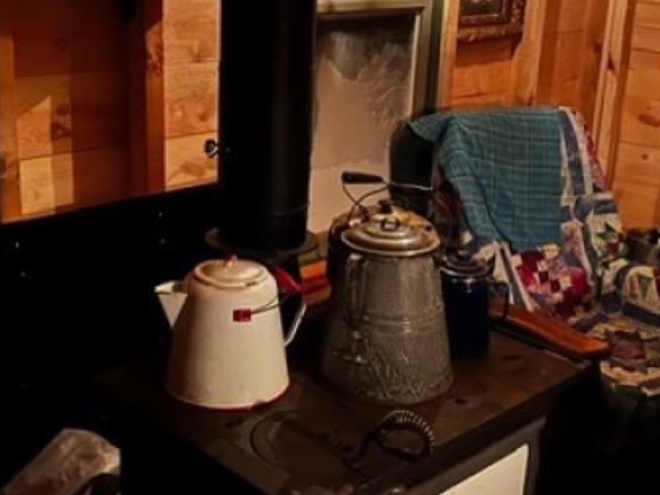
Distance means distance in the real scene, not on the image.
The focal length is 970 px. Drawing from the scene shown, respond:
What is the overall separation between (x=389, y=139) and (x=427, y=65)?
0.24 metres

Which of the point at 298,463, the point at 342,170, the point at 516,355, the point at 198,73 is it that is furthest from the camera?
the point at 342,170

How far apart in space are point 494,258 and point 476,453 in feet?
3.50

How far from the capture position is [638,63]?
3.16 m

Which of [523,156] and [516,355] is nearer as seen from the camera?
[516,355]

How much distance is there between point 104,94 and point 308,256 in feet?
2.22

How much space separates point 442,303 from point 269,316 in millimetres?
303

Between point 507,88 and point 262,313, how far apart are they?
1708mm

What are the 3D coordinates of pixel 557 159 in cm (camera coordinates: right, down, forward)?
(64, -25, 274)

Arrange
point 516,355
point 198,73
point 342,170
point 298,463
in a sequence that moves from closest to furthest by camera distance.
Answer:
point 298,463 < point 516,355 < point 198,73 < point 342,170

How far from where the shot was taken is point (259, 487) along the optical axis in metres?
1.33

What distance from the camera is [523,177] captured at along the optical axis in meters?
2.67

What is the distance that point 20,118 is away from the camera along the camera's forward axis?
6.14 feet

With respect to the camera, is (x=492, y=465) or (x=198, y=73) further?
(x=198, y=73)

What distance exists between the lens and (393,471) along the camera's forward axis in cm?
139

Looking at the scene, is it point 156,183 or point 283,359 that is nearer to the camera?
point 283,359

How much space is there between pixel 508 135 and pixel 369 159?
396 mm

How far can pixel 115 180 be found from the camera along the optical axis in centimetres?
208

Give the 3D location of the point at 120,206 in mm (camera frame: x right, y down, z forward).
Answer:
(-425, -84, 1957)

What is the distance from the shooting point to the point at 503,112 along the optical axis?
2.69 m

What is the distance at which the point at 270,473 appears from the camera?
4.45 feet

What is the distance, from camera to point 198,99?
2.11m

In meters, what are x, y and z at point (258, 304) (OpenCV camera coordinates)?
(-0.11, 0.09, 1.46)
